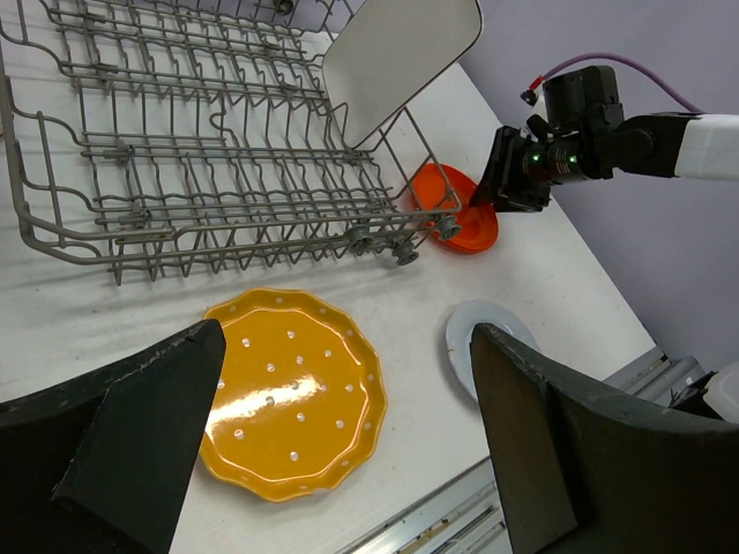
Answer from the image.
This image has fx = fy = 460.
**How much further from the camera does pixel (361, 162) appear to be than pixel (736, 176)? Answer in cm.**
It's 21.9 centimeters deeper.

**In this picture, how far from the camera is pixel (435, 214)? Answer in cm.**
That's 51.6 centimeters.

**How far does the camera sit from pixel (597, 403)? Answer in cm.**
About 7.9 centimeters.

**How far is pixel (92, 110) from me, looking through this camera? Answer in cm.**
Roughly 48.1 centimeters.

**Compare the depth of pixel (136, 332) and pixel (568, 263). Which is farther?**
The more distant is pixel (568, 263).

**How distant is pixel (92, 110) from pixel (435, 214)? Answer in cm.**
They're about 39.0 centimeters apart.

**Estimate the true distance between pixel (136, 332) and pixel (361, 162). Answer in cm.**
About 37.6 centimeters, straight-line.

